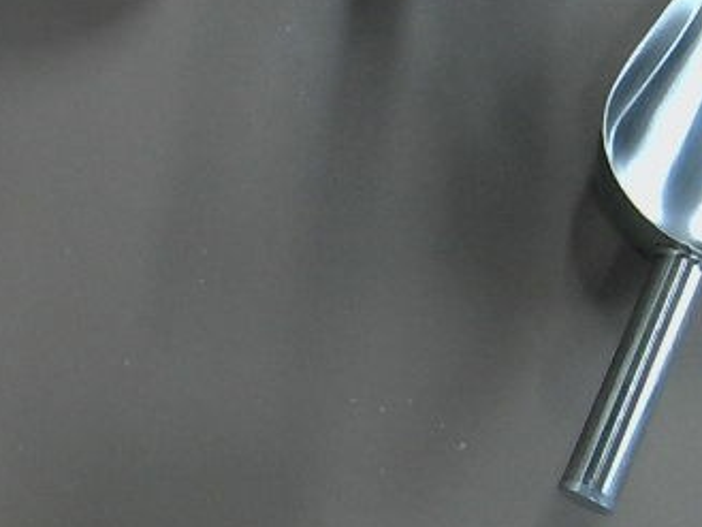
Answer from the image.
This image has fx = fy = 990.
(1) how far is the surface at <617, 459> from the surface at <496, 71> in real life
(in metres) No need to be exact.
Solution: 0.17
(2) how far is the surface at <575, 118> from the surface at <210, 161> in real life
(in metres) No need to be exact.
Solution: 0.15
(3) how far is the surface at <71, 62> from the surface at <604, 359> in real life
(in metres) No need to be exact.
Solution: 0.25
(4) What's the camera's distance to the surface at <496, 71> (metres)? No need to be exact.
Solution: 0.41
